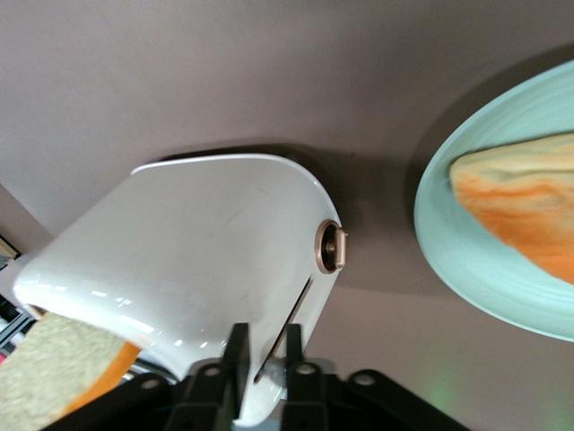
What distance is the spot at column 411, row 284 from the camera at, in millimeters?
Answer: around 307 mm
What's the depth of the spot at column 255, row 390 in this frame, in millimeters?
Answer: around 189 mm
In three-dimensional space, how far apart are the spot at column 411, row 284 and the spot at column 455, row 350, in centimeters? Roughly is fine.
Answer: around 10 cm
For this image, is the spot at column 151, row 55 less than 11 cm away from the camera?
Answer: no
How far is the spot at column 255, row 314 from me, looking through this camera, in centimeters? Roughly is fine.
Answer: around 19 cm
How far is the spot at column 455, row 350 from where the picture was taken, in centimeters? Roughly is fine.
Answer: around 34 cm
